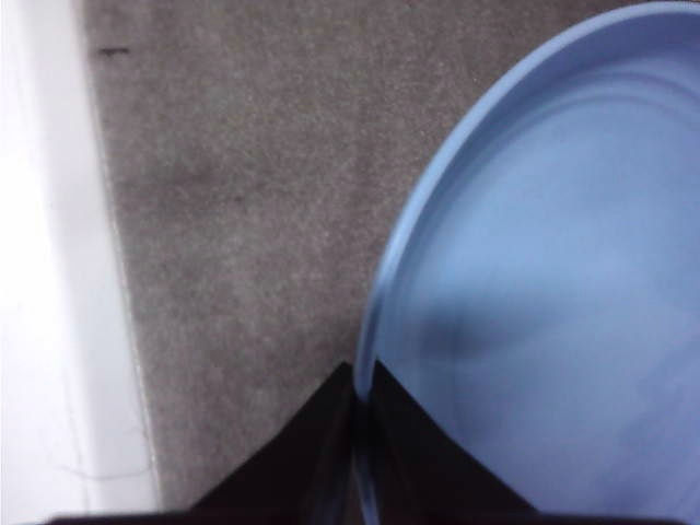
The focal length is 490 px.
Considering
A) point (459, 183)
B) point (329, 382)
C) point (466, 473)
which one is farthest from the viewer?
point (459, 183)

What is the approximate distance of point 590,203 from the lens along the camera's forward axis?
15.2 cm

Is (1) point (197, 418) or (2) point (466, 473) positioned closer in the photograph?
(2) point (466, 473)

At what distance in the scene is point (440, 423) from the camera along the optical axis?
0.461 feet

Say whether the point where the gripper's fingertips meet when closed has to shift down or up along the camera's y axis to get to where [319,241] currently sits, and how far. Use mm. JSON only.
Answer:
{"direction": "up", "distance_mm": 36}

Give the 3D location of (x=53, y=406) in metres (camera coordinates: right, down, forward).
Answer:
(-0.087, 0.041, 0.141)

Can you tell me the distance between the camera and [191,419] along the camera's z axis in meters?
0.148

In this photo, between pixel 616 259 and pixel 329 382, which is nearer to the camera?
pixel 329 382

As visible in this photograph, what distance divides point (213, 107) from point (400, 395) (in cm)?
10.9

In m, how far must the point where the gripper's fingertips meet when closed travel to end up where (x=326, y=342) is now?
0.036

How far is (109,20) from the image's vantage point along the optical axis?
0.497 feet

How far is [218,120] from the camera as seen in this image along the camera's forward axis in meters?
0.156

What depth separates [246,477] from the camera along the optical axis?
0.243ft

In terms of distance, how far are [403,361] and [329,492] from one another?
5.5 centimetres

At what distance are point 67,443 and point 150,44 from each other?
4.77 inches

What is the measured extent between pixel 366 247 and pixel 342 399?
0.071 meters

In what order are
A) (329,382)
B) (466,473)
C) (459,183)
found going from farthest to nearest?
(459,183), (329,382), (466,473)

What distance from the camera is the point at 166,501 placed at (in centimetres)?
14.5

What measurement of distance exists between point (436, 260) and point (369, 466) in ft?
0.196

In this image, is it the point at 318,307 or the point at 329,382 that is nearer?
the point at 329,382

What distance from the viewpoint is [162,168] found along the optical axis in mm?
152

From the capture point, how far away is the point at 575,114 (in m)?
0.145

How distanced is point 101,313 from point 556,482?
0.147 m

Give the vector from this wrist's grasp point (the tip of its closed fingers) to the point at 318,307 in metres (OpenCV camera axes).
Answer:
(-0.014, -0.015, 0.034)

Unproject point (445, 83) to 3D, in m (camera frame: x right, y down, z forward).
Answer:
(0.030, -0.062, 0.173)

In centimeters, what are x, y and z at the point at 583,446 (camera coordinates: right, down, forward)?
(7.1, 5.9, 15.7)

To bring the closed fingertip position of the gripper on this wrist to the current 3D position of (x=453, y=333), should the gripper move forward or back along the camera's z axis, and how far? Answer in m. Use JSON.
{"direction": "forward", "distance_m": 0.020}
